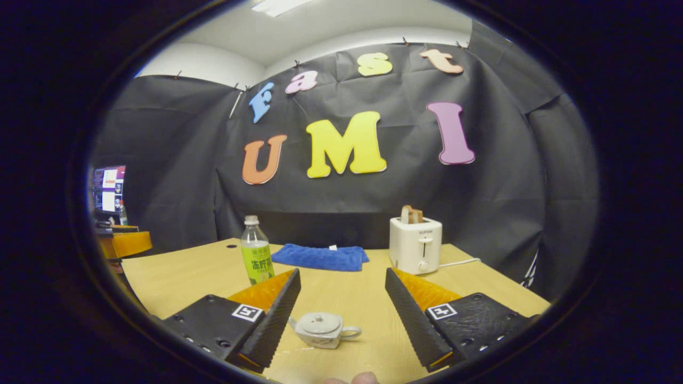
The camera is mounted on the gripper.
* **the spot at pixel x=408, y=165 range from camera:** 614 mm
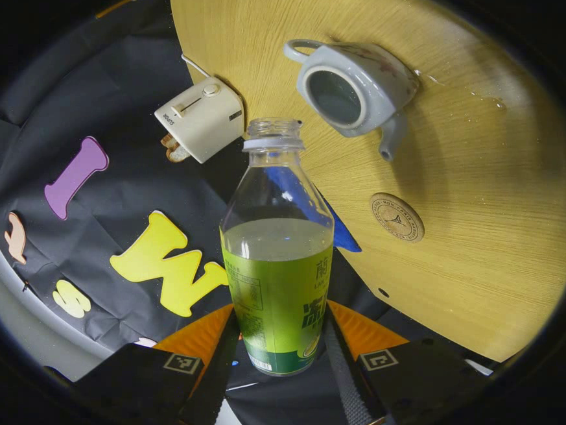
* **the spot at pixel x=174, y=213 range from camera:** 503 mm
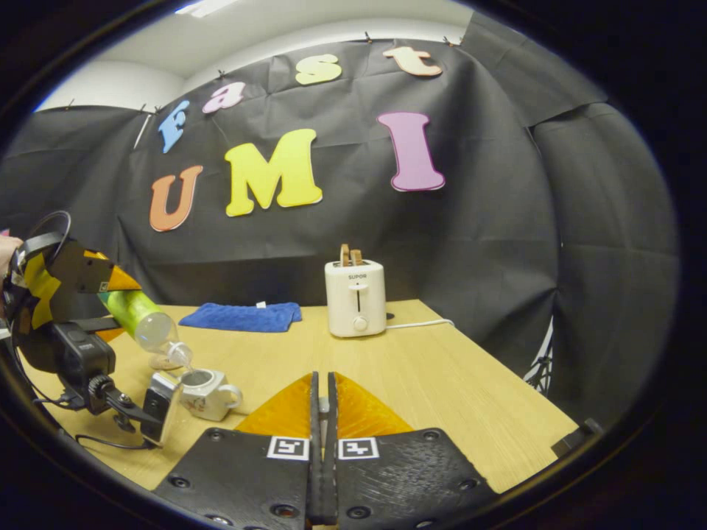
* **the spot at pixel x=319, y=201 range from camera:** 712 mm
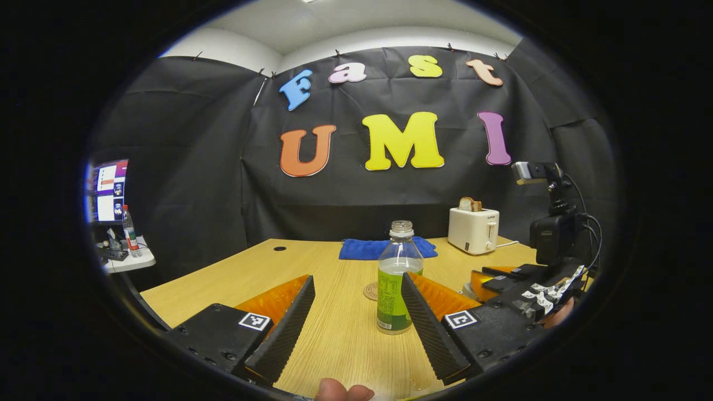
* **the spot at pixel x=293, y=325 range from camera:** 77 mm
